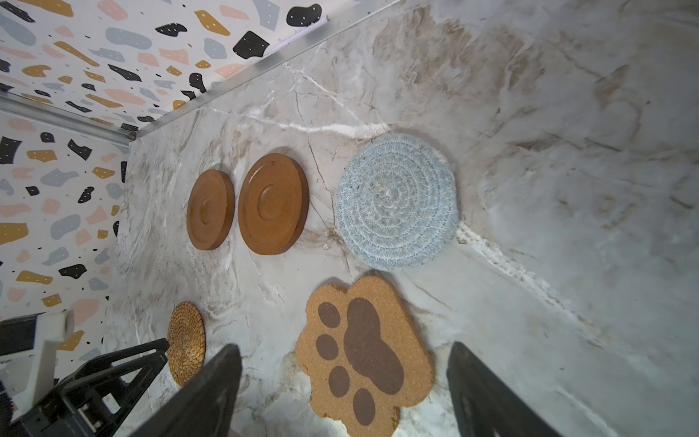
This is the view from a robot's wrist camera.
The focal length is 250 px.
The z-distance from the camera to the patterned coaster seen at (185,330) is thirty-five centimetres.
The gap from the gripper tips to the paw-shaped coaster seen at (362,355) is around twelve centimetres.
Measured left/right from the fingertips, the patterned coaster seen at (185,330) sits twenty-three centimetres left.
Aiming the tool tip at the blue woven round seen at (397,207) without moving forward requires four centimetres right and one centimetre up.
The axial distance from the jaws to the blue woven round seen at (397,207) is twelve centimetres.
